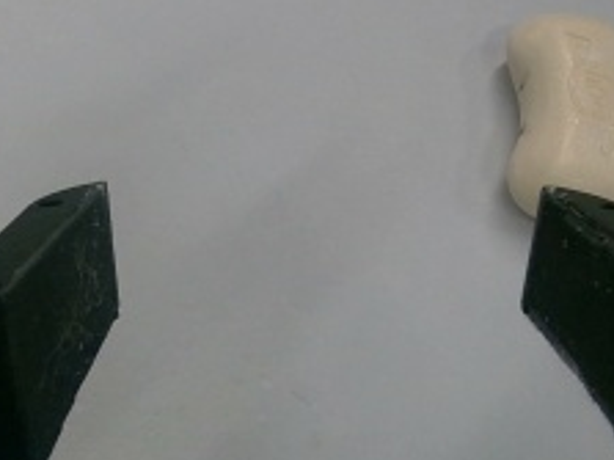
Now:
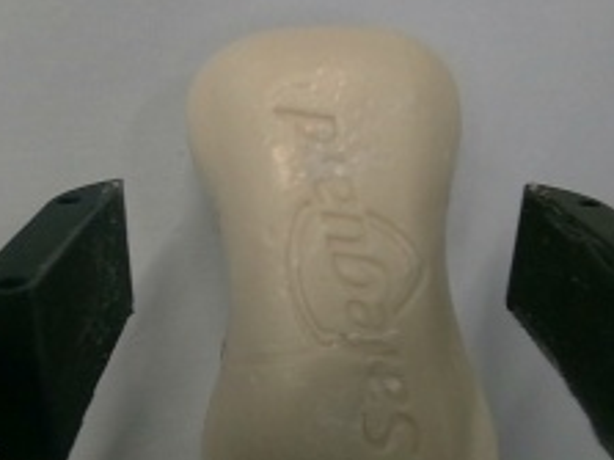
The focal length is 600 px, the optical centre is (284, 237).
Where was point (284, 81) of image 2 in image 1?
[568, 25]
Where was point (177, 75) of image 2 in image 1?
[486, 39]
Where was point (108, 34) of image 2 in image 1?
[455, 16]
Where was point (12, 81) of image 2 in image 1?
[407, 24]
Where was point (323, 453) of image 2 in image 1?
[582, 158]
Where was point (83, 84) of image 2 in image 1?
[441, 33]
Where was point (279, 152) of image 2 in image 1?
[565, 49]
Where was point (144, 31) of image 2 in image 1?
[472, 18]
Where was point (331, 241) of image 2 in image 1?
[587, 83]
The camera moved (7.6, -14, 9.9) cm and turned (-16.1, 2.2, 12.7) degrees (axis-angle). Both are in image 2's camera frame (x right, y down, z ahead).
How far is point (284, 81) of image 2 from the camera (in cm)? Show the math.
In image 1: (568, 25)
Lens distortion: small
With the camera's turn undone = (568, 25) rotated by (16.1, -2.2, -12.7) degrees = (505, -253)
Parallax in y = -253 − 81 = -334 px
Pixels from centre = -253 − 237 = -490 px
Depth = (focal length × move down − pixels from centre × move ahead) ÷ parallax = (600 × (-14) − (-490) × 9.9) ÷ (-334) = (-8400 − (-4851)) ÷ (-334) = -3549 ÷ (-334) = 10.6 cm
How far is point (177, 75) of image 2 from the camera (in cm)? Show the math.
In image 1: (486, 39)
Lens distortion: small
With the camera's turn undone = (486, 39) rotated by (16.1, -2.2, -12.7) degrees = (415, -214)
Parallax in y = -214 − 75 = -289 px
Pixels from centre = -214 − 237 = -451 px
Depth = (focal length × move down − pixels from centre × move ahead) ÷ parallax = (600 × (-14) − (-451) × 9.9) ÷ (-289) = (-8400 − (-4464.9)) ÷ (-289) = -3935.1 ÷ (-289) = 13.6 cm
